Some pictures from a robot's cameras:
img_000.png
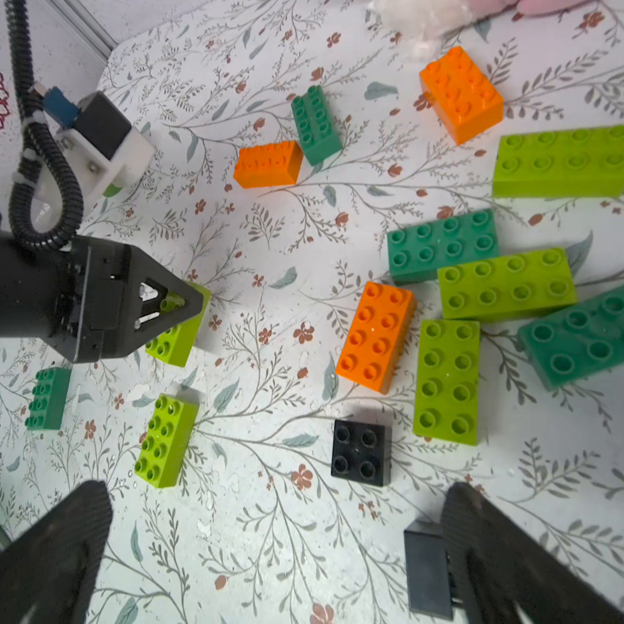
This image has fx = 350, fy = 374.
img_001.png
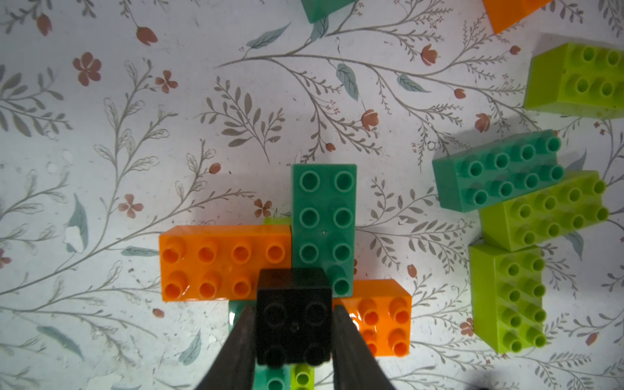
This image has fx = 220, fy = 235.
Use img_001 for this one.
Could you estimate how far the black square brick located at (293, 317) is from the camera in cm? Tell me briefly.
8.6 cm, roughly.
